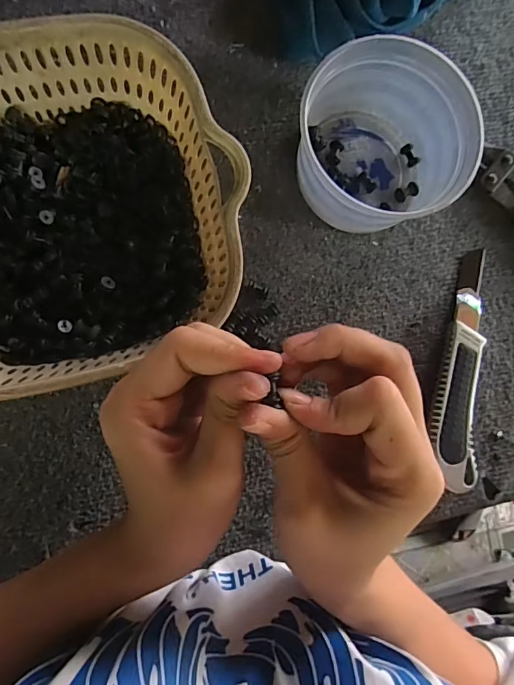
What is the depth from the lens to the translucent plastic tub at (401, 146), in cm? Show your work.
Edge pixels: (379, 35), (379, 231)
Actual size parallel to the image plane ≈ 13.7 cm
Size in pixels = 231 - 35 = 196 px
Focal length ≈ 450 px
Distance = focal length × actual size / size in pixels = 450 × 13.7 / 196 = 31.5 cm
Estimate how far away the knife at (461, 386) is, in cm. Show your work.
Edge pixels: (467, 252), (453, 493)
Actual size parallel to the image plane ≈ 18.1 cm
Size in pixels = √((467 - 453)² + (493 - 252)²) = 241 px
Distance = focal length × actual size / size in pixels = 450 × 18.1 / 241 = 33.8 cm
